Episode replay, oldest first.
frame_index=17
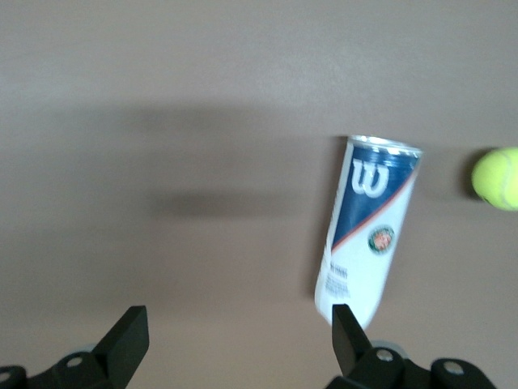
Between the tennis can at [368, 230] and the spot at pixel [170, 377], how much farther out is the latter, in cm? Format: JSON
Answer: {"value_cm": 13.5}
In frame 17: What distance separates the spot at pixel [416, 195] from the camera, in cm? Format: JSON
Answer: {"value_cm": 36.9}
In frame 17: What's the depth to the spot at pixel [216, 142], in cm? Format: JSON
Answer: {"value_cm": 35.0}
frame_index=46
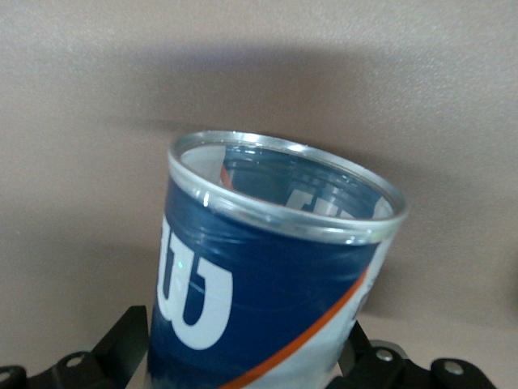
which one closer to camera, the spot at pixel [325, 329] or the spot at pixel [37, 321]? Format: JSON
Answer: {"value": "spot at pixel [325, 329]"}
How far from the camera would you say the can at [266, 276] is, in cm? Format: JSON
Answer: {"value_cm": 8.9}
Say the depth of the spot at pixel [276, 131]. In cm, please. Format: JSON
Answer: {"value_cm": 13.1}
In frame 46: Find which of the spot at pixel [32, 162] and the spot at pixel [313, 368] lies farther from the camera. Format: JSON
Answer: {"value": "spot at pixel [32, 162]"}
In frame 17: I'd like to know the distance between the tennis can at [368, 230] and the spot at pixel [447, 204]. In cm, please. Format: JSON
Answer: {"value_cm": 13.5}
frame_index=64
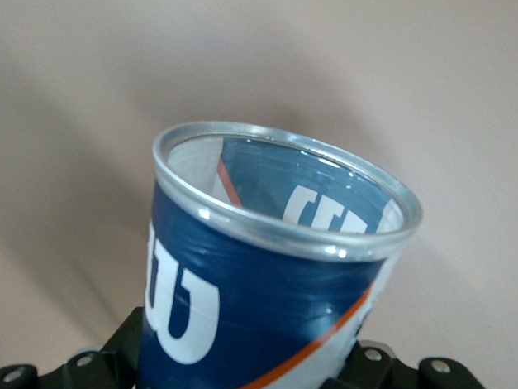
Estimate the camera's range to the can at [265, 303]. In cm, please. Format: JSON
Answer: {"value_cm": 8.9}
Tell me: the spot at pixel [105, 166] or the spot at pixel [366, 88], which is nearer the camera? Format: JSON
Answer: {"value": "spot at pixel [366, 88]"}
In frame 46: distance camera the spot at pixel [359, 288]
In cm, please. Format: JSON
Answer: {"value_cm": 10.3}
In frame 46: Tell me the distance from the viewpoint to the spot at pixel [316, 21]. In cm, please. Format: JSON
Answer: {"value_cm": 11.5}
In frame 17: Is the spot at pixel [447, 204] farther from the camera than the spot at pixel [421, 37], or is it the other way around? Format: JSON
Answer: {"value": "spot at pixel [447, 204]"}
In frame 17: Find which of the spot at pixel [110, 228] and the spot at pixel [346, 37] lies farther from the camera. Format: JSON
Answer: {"value": "spot at pixel [110, 228]"}
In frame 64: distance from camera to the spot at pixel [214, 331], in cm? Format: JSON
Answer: {"value_cm": 9.2}
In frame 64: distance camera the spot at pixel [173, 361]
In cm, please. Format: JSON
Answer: {"value_cm": 10.0}
